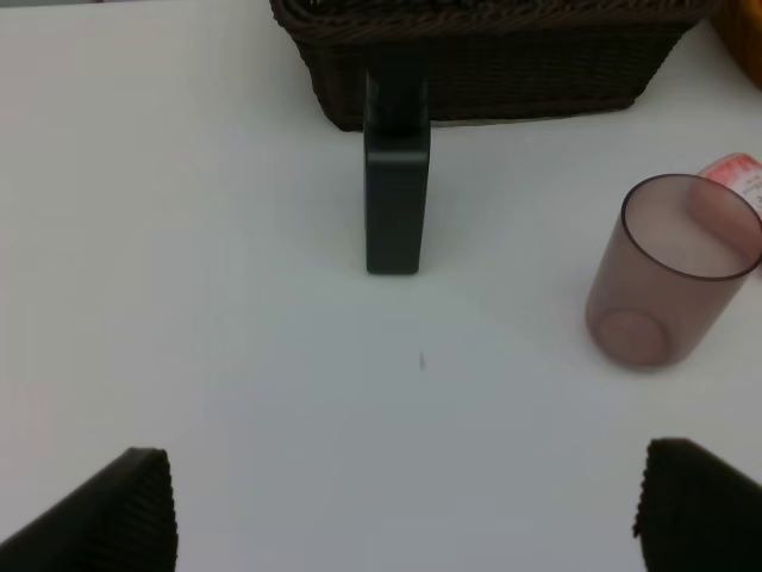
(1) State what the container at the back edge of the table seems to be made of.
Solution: It seems to be made of dark woven wicker or a similar woven material.
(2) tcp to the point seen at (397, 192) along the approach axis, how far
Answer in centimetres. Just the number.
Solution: 26.9
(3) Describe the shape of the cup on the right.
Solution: It is roughly cylindrical with a round open top.
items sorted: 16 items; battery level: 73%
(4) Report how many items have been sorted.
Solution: 16 items
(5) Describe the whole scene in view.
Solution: A white tabletop holds a dark woven basket at the back, an upright black block in front of it and a translucent pinkish cup on the right. A red and white item is partly hidden behind the cup, and something orange shows at the top right corner. Two dark gripper fingers poke in at the bottom corners.
